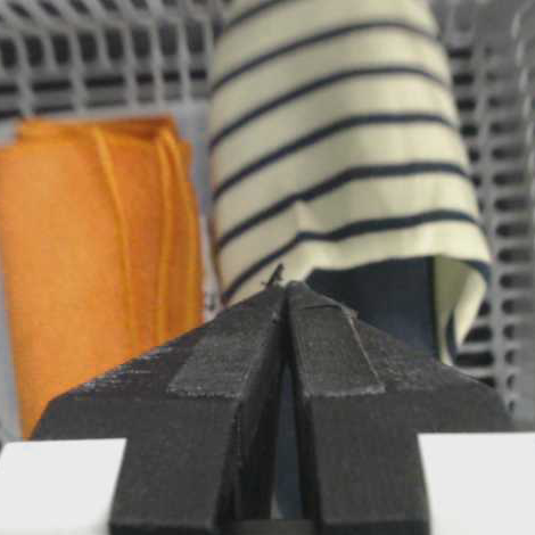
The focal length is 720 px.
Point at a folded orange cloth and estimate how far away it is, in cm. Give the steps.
Location: (87, 249)
Edge pixels: (3, 282), (201, 254)
Span in the image = √((201 − 3)² + (282 − 254)²) = 200 px
Actual span ≈ 8.2 cm
Distance = focal length × actual span / span in the image = 720 × 8.2 / 200 = 29.5 cm
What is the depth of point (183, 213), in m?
0.30
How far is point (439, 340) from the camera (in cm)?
27.5
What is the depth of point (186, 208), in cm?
30.4
